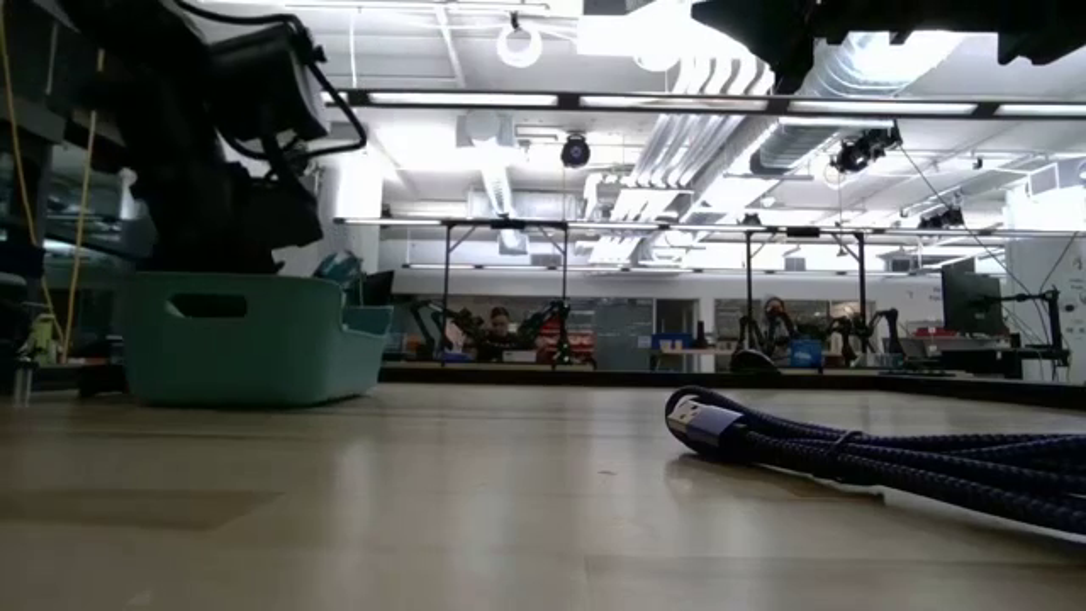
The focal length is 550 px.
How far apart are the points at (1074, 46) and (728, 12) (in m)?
0.229
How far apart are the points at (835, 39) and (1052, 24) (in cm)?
11.8
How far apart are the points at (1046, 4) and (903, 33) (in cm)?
7.3
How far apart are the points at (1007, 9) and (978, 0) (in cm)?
2.0
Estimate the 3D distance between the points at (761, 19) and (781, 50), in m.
0.028
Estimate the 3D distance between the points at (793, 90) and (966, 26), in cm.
11.4
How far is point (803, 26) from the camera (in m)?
0.406
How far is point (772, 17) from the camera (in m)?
0.408
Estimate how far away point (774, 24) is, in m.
0.407
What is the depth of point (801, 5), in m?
0.409
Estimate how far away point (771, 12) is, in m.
0.409
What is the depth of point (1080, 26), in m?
0.356
